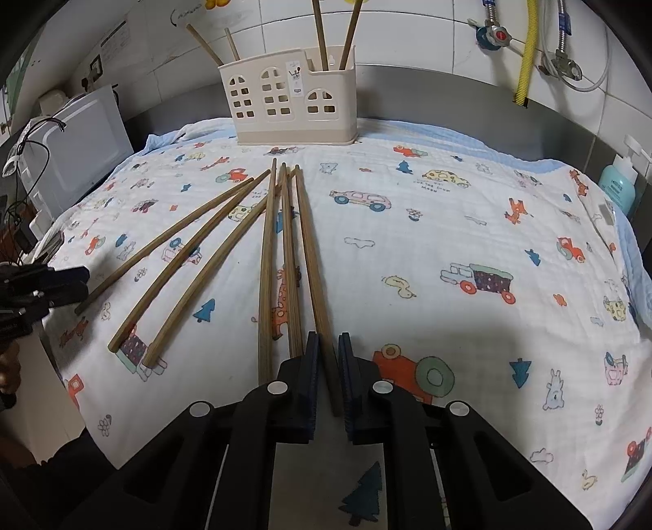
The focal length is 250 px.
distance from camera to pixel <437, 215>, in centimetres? Approximately 19.4 centimetres.
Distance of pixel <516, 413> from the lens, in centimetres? The depth is 9.0 centimetres.
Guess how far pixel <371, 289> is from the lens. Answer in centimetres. Estimated at 15.1 centimetres.
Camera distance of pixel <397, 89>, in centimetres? 31.0 centimetres or so.
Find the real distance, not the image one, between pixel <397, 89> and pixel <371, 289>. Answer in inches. Around 14.2 inches, point to point.
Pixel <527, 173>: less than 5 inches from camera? no
